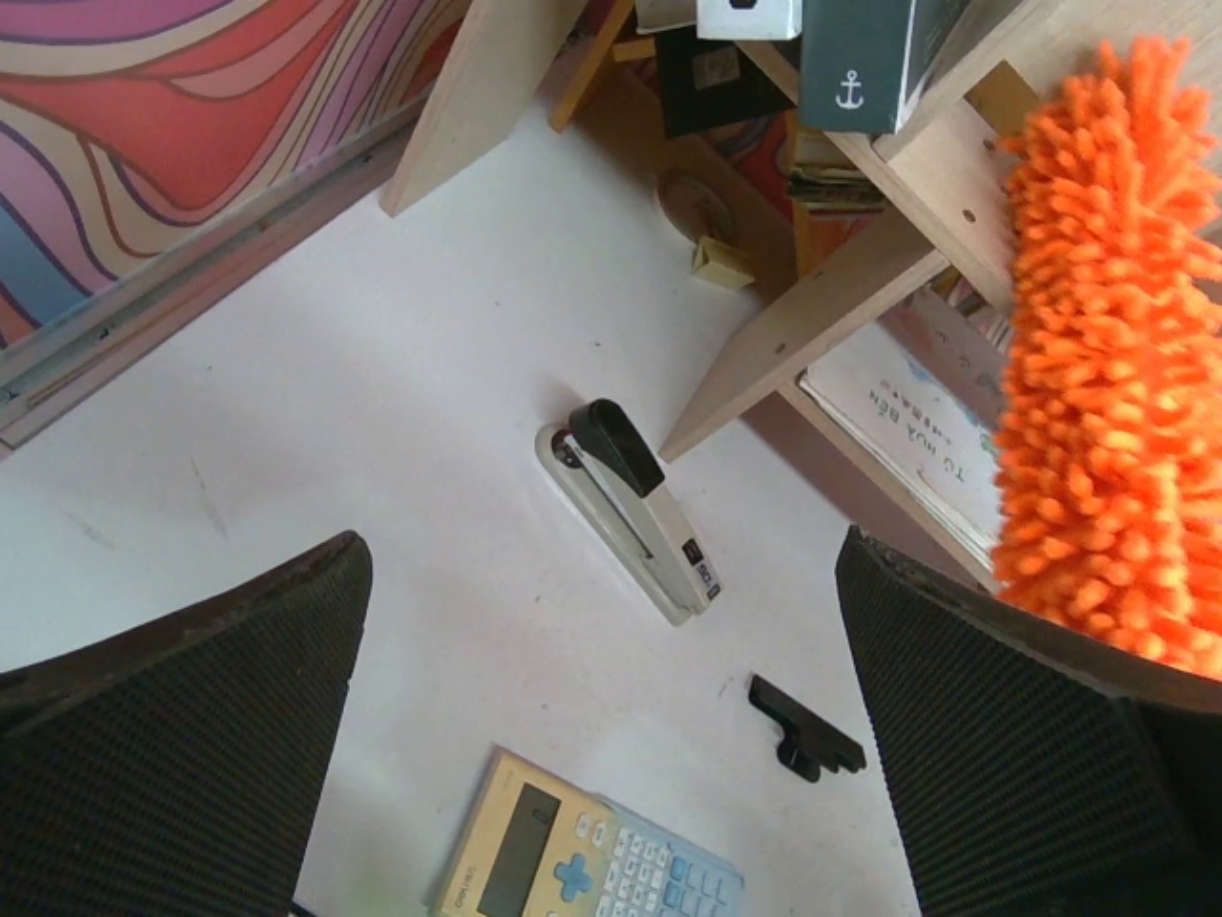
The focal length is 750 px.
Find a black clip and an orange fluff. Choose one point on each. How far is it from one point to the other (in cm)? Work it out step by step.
Black clip: at (812, 744), depth ≈ 48.1 cm
Orange fluff: at (1110, 549), depth ≈ 26.7 cm
Gap across the image ≈ 16.0 cm
Depth gap = 48.1 − 26.7 = 21.4 cm
Distance = √(gap across the image² + depth gap²) = √(16.0² + 21.4²) = 26.7 cm
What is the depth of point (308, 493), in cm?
39.3
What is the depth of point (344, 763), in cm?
34.8
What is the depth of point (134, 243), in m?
0.42
